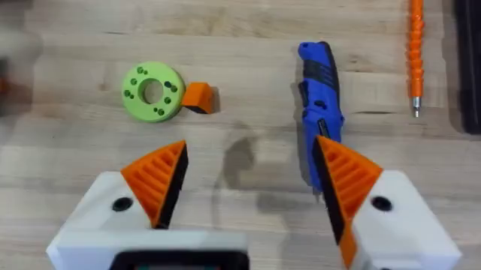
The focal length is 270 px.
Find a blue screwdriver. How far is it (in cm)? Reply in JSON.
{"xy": [322, 89], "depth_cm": 36.6}
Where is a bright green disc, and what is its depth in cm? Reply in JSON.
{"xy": [153, 91], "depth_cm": 41.5}
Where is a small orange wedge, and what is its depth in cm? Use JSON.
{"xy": [199, 97], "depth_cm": 33.2}
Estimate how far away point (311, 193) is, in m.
0.397
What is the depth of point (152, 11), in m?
0.424
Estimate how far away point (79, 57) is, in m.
0.426
